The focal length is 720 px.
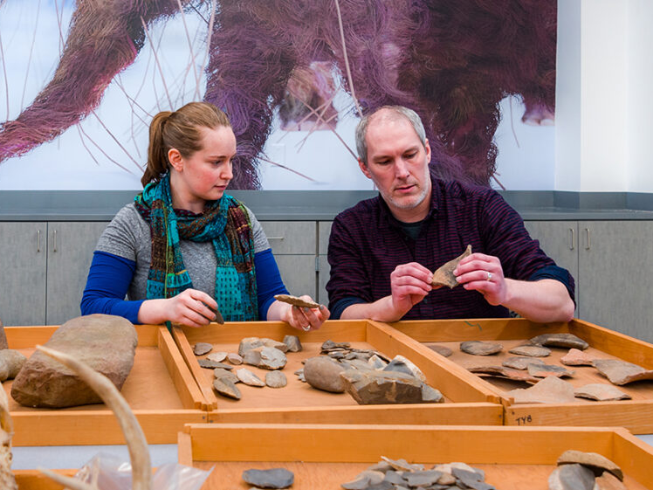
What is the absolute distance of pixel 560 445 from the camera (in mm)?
887

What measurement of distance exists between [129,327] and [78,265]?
2105mm

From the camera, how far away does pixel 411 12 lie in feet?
12.8

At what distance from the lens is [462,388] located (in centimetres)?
111

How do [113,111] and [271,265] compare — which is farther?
[113,111]

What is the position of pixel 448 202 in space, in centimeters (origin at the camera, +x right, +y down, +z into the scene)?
(34, -12, 207)

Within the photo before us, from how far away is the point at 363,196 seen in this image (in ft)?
12.8

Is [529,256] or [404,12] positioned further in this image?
[404,12]

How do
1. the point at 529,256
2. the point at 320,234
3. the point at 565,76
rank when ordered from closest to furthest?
1. the point at 529,256
2. the point at 320,234
3. the point at 565,76

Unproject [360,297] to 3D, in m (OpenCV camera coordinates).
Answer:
(0.09, 0.14, 1.98)

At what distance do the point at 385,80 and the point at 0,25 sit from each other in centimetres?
200

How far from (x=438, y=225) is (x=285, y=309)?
0.54 m

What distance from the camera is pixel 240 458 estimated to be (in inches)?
34.3

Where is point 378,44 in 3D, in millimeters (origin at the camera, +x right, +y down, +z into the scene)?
(277, -1075, 3885)

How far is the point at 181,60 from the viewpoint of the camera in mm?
3713

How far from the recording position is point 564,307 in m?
1.67

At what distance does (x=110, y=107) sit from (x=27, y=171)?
1.77 feet

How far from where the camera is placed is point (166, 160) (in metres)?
2.12

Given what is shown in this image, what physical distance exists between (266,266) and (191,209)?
0.28 meters

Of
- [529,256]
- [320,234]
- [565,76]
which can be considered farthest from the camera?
[565,76]

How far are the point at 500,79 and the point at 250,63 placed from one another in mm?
1370

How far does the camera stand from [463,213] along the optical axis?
206cm
